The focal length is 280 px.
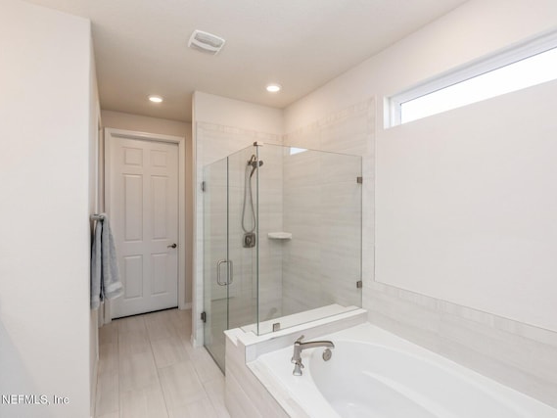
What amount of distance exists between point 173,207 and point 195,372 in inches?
83.9

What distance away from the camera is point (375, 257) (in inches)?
85.7

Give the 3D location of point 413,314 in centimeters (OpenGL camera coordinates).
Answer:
(90, -71, -191)

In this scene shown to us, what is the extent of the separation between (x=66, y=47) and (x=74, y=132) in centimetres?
50

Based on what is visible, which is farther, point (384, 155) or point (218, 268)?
point (218, 268)

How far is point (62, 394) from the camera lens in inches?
63.3

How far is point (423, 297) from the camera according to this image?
6.10 feet

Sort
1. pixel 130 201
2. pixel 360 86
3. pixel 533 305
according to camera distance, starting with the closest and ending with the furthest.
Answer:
pixel 533 305, pixel 360 86, pixel 130 201

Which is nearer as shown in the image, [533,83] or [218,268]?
[533,83]

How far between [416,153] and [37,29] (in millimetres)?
2375

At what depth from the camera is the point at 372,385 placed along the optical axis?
185 cm

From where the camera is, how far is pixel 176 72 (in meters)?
2.43

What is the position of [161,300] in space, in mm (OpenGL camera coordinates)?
(-1567, -1214, -3773)

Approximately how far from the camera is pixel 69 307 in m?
1.63

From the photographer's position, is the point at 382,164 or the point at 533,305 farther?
the point at 382,164

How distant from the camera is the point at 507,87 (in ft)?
5.09

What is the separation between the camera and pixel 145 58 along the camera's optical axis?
86.5 inches

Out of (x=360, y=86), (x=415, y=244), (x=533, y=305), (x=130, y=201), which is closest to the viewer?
(x=533, y=305)

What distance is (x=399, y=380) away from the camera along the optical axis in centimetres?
180

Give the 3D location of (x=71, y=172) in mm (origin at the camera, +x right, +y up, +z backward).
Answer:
(-1205, 211, -1646)

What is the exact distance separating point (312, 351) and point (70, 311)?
4.86ft

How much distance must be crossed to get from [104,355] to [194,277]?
1.07 meters

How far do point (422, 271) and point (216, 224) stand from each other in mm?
1712
